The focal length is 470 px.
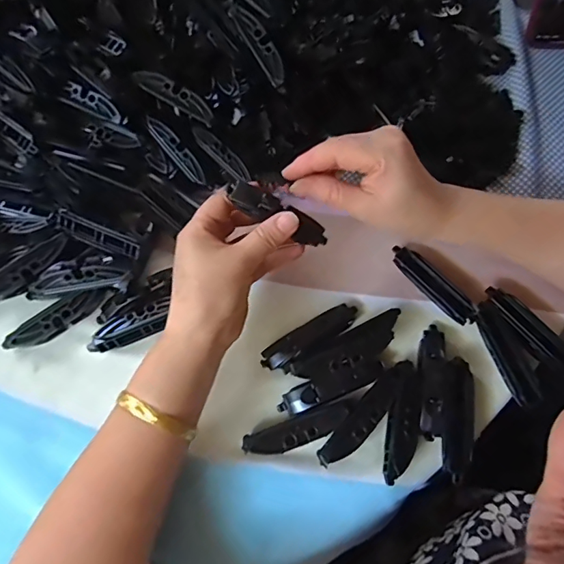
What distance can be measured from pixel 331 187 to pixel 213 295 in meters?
0.10

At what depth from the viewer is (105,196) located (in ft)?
1.32

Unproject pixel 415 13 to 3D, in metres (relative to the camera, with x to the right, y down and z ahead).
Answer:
(0.124, -0.249, 0.405)

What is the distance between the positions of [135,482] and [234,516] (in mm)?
89

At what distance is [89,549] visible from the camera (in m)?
0.27

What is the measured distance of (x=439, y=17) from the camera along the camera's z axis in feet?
1.40

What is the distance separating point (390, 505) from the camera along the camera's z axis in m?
0.33

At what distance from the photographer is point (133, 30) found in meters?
0.41

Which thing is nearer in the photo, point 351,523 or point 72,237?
point 351,523

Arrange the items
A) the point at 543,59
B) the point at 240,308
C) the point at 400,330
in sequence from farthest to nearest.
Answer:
1. the point at 543,59
2. the point at 400,330
3. the point at 240,308

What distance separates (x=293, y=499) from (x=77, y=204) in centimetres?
28.8

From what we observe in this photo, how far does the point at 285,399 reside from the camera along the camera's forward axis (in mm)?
352

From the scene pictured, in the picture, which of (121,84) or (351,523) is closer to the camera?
(351,523)

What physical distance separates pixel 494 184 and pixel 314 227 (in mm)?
186

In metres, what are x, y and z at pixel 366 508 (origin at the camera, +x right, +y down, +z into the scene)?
(0.059, 0.155, 0.337)

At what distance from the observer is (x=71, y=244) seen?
387 mm

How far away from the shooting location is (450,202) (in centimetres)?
31.7

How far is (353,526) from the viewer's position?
33.9 cm

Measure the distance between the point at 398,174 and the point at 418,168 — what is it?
0.02 metres

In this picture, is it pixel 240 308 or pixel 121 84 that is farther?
pixel 121 84

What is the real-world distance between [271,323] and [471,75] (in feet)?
1.03

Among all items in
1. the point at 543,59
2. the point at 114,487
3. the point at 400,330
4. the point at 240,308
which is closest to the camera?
the point at 114,487

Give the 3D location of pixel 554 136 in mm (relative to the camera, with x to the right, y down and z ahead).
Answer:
(263, -139, 419)
